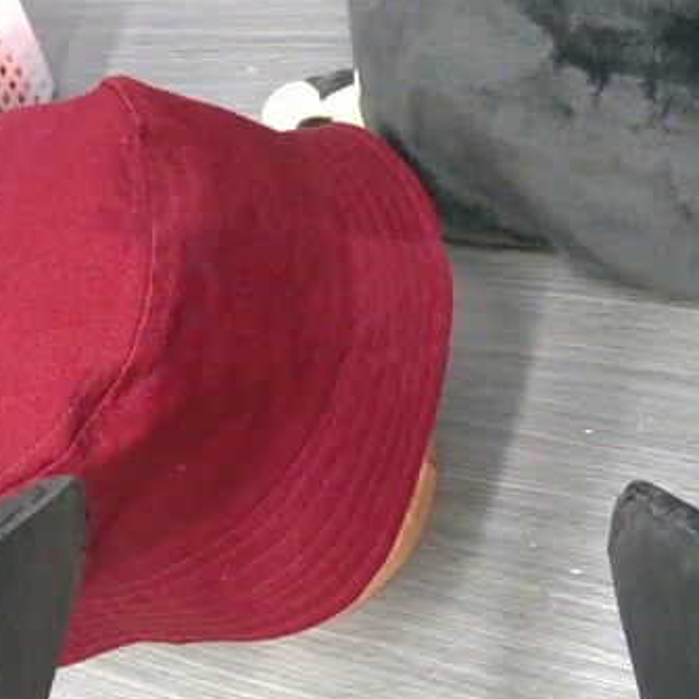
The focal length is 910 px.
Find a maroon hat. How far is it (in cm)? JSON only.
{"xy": [132, 316], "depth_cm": 23.6}
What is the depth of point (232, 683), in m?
0.424
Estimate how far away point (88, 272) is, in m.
0.239
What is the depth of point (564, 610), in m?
0.388
